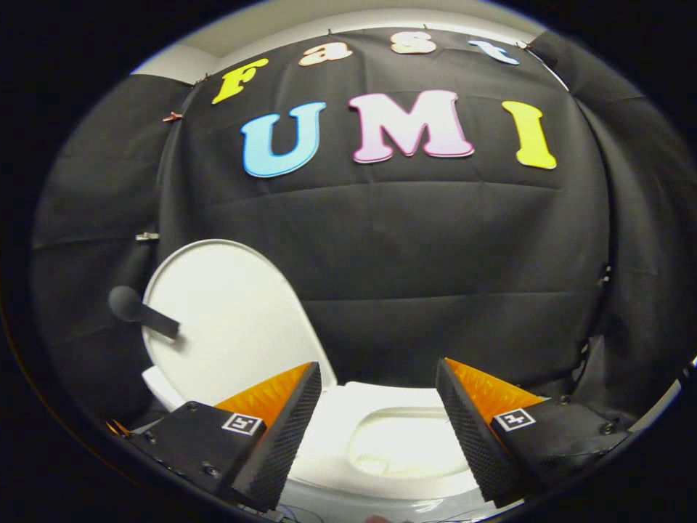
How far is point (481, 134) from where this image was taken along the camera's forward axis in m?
0.564

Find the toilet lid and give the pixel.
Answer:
(227, 319)

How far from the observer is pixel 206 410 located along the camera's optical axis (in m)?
0.067

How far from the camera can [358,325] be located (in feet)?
2.443

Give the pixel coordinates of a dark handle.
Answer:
(148,314)

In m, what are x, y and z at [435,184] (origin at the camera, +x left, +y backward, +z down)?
(-0.248, -0.630, -0.261)

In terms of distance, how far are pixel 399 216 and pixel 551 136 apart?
68.2 centimetres

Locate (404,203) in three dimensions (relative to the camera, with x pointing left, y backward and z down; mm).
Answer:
(-159, -659, -194)

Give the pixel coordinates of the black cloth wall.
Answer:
[417, 254]

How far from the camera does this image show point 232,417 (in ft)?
0.221

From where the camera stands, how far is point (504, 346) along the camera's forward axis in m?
0.649

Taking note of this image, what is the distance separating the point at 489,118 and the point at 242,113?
0.920 meters

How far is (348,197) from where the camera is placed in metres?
0.693

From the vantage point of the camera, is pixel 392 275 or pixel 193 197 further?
pixel 193 197

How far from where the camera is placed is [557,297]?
0.578 metres

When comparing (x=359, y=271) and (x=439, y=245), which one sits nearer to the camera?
(x=439, y=245)

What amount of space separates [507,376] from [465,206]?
750mm

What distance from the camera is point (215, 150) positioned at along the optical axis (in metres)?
0.760

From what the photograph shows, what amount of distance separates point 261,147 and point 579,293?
1301 mm
